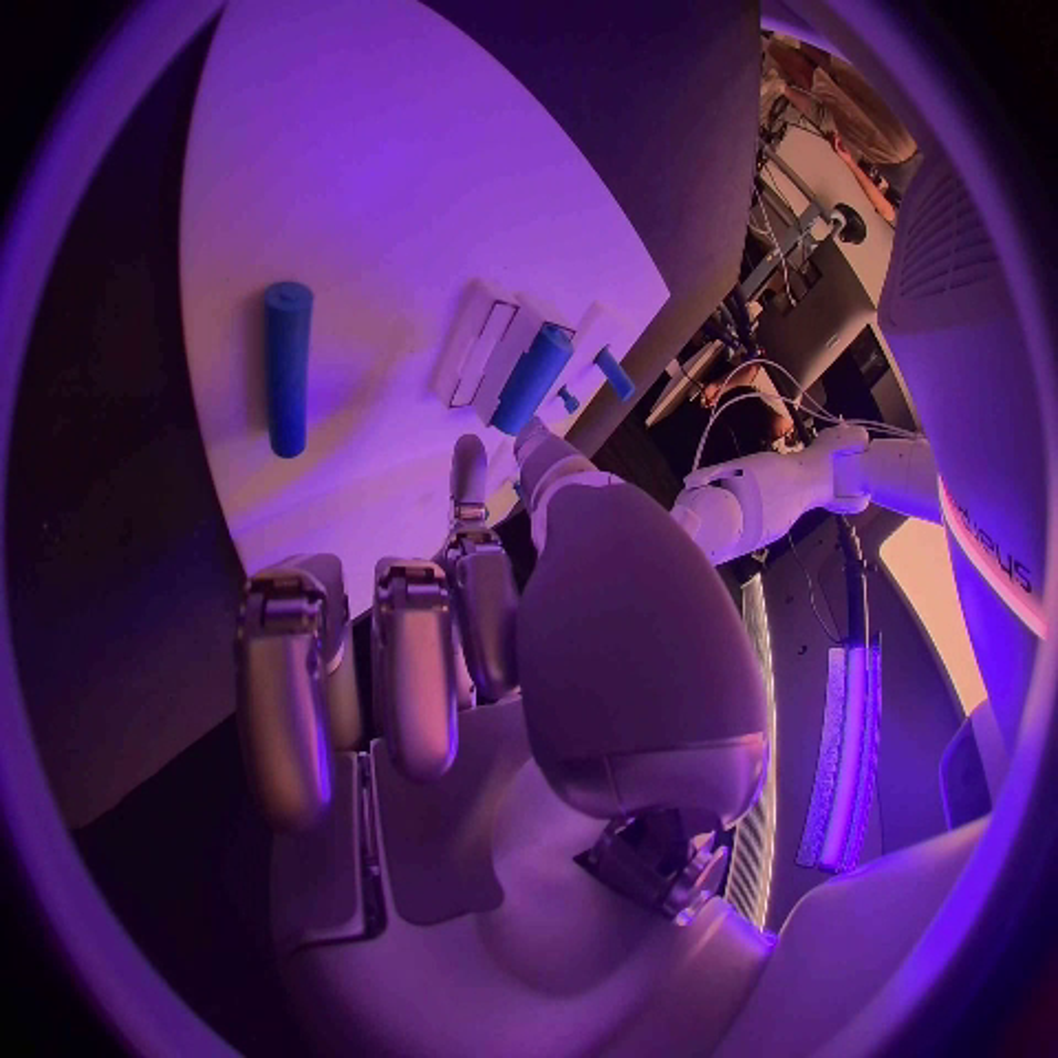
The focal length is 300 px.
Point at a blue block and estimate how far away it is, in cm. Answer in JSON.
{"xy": [530, 378], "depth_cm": 15.6}
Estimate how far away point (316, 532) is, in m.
0.15
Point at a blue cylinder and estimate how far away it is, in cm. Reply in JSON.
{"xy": [287, 364], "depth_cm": 6.5}
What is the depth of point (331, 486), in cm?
13.8
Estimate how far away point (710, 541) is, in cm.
32.3
